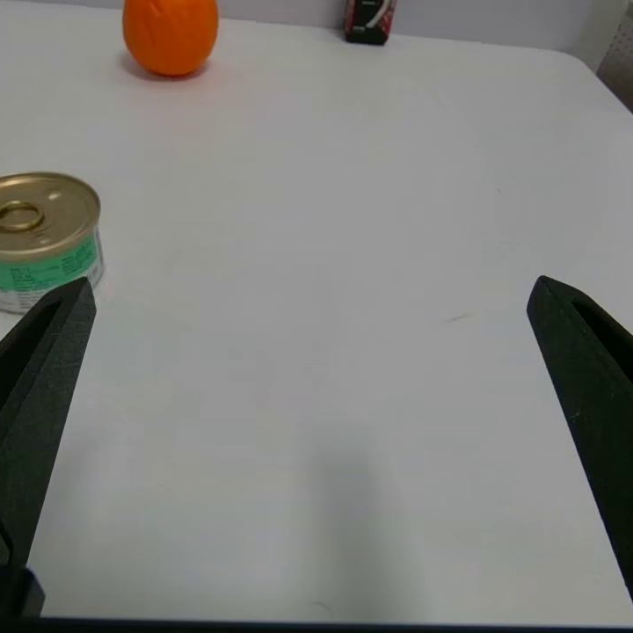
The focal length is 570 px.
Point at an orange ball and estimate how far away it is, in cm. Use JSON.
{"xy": [183, 42], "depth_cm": 42.6}
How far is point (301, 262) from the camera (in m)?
0.303
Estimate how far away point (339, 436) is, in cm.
22.6
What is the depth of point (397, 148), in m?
0.403
